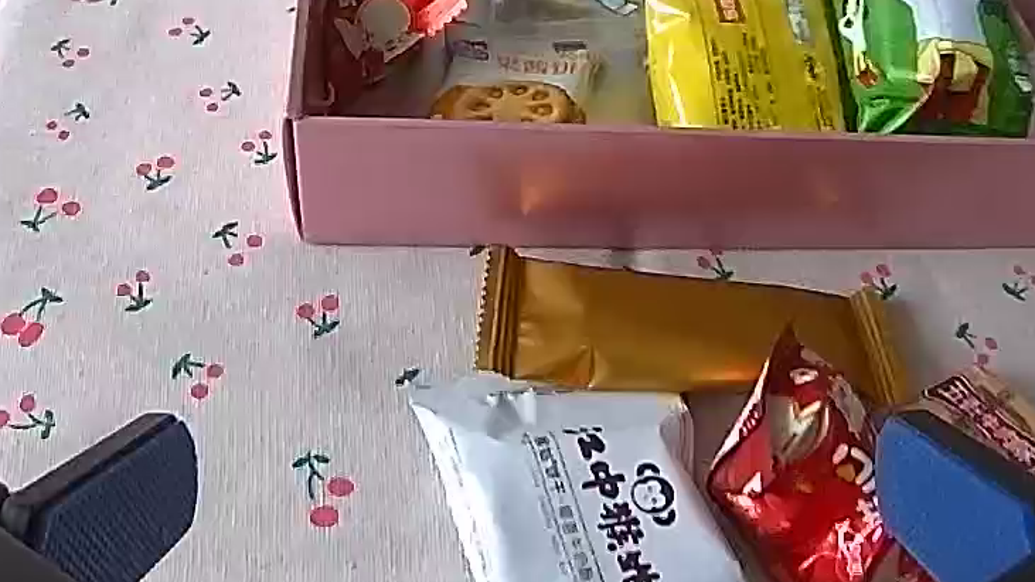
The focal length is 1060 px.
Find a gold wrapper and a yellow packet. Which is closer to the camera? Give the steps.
Gold wrapper: at (579, 327), depth ≈ 24.3 cm
Yellow packet: at (736, 47), depth ≈ 28.4 cm
Compare the depths: 24.3 < 28.4
Closer to the camera: gold wrapper
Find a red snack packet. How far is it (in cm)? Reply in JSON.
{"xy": [792, 475], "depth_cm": 20.7}
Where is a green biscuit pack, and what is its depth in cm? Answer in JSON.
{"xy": [925, 27], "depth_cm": 26.3}
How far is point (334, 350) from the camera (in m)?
0.24
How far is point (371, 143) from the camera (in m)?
0.24
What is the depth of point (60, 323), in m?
0.24
